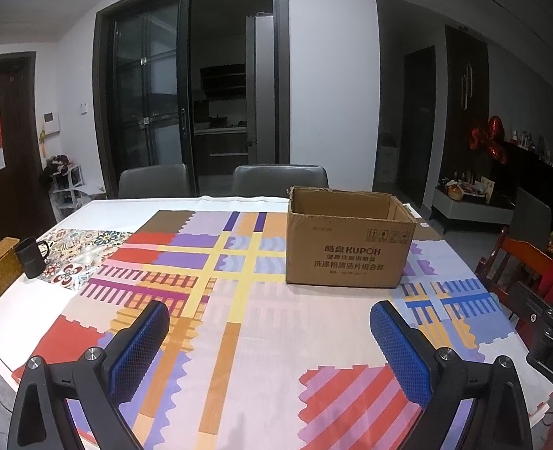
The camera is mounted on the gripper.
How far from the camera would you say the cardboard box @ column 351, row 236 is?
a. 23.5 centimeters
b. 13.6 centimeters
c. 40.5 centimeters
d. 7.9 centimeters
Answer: c
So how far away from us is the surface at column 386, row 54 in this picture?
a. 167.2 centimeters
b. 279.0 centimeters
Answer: b
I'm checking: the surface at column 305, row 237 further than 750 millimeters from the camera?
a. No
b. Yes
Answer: a
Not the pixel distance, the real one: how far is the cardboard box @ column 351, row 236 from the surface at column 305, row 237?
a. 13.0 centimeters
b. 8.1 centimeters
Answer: b
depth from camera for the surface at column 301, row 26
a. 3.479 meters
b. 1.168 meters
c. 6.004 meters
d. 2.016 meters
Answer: b
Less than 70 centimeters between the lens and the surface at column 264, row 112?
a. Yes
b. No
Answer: b
